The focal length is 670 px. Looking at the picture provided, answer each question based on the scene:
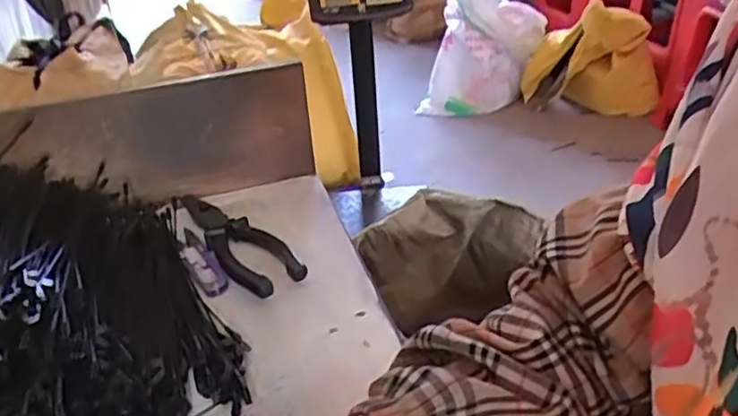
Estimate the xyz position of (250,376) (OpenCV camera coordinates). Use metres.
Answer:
(-0.077, 0.108, 0.435)

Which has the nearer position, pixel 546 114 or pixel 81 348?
pixel 81 348

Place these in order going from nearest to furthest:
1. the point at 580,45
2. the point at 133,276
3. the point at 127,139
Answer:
the point at 133,276 < the point at 127,139 < the point at 580,45

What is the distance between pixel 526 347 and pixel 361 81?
163.3cm

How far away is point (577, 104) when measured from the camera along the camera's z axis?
2.54 m

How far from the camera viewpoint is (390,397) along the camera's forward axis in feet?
1.08

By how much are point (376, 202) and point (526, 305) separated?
1597mm

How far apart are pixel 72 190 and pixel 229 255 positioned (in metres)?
0.16

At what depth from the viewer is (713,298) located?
10.90 inches

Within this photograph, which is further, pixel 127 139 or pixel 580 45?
pixel 580 45

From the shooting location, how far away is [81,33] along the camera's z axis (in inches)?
61.69

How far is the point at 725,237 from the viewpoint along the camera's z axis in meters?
0.26

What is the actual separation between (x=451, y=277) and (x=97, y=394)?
59.5 centimetres

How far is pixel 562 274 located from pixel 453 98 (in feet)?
7.56

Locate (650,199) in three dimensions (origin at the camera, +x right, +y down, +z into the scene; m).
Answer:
(0.131, -0.004, 0.314)

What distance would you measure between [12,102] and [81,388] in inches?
52.55

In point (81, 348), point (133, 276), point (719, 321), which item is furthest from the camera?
point (133, 276)

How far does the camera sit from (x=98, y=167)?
601 mm

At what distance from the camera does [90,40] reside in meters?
1.58

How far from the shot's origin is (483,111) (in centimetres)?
255.6

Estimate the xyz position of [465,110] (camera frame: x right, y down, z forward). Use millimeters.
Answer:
(370, -373, 2591)

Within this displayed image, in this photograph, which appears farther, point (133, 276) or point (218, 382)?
point (133, 276)

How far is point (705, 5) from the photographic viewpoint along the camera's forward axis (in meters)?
2.26
